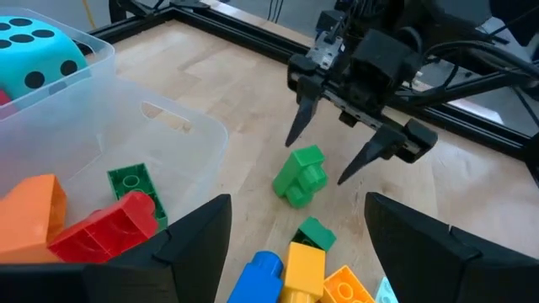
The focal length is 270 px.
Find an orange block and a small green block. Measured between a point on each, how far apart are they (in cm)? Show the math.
Orange block: at (32, 205), depth ≈ 19.9 cm
Small green block: at (313, 235), depth ≈ 24.2 cm
Gap in the image plane ≈ 21.6 cm
Depth gap = 24.2 - 19.9 = 4.3 cm
Distance = √(gap in the image plane² + depth gap²) = √(21.6² + 4.3²) = 22.0 cm
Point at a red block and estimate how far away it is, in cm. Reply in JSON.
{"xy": [120, 225], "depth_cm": 19.3}
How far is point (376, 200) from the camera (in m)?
0.097
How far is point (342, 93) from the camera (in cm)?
31.3
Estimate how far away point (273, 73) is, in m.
0.487
